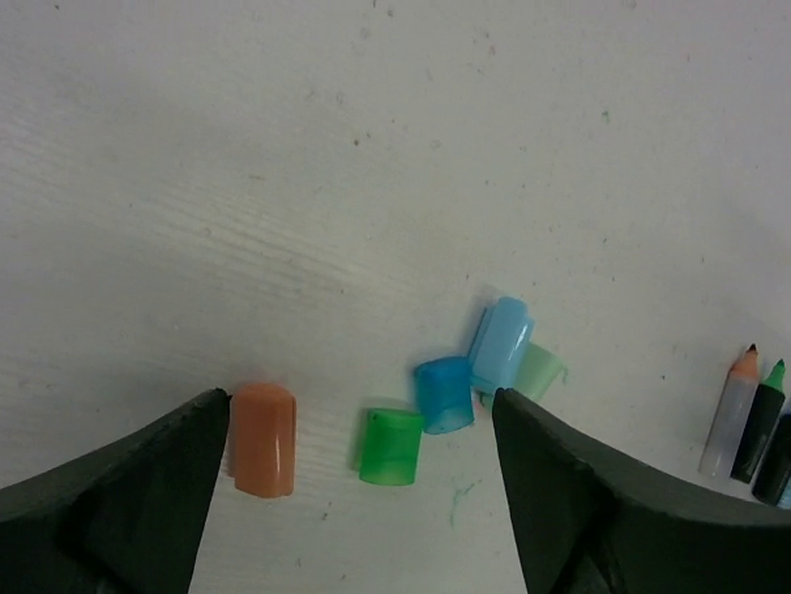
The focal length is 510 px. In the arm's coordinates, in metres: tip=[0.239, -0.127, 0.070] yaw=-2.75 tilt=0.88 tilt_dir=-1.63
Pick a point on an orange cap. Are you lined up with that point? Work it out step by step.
Orange cap: at (261, 405)
Spot straight below the gripper: (296, 365)
Gap right in the picture ≈ -0.019 m
Gap up in the picture ≈ -0.011 m
Picture right, in the arm's axes = (cos(yaw), sin(yaw)) = (cos(-2.75), sin(-2.75)) = (-0.924, -0.382)
Picture up, in the arm's axes = (-sin(yaw), cos(yaw)) = (0.382, -0.924)
Move = gap right × picture right + gap up × picture up = -0.019 × (-0.924, -0.382) + (-0.011) × (0.382, -0.924) = (0.013, 0.017) m
Goal = tip + move = (0.239, -0.127) + (0.013, 0.017) = (0.252, -0.110) m
Distance to move = √(0.013² + 0.017²) = 0.021 m
Lined up (within 0.02 m)? 0.021 ≥ 0.02, so no
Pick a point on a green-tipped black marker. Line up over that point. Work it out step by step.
Green-tipped black marker: at (769, 401)
Spot straight below the gripper: (296, 365)
Gap right in the picture ≈ 0.361 m
Gap up in the picture ≈ -0.054 m
Picture right, in the arm's axes = (cos(yaw), sin(yaw)) = (cos(-2.75), sin(-2.75)) = (-0.924, -0.382)
Picture up, in the arm's axes = (-sin(yaw), cos(yaw)) = (0.382, -0.924)
Move = gap right × picture right + gap up × picture up = 0.361 × (-0.924, -0.382) + (-0.054) × (0.382, -0.924) = (-0.354, -0.088) m
Goal = tip + move = (0.239, -0.127) + (-0.354, -0.088) = (-0.115, -0.215) m
Distance to move = √((-0.354)² + (-0.088)²) = 0.365 m
Lined up to begin with (within 0.02 m)? 0.365 ≥ 0.02, so no
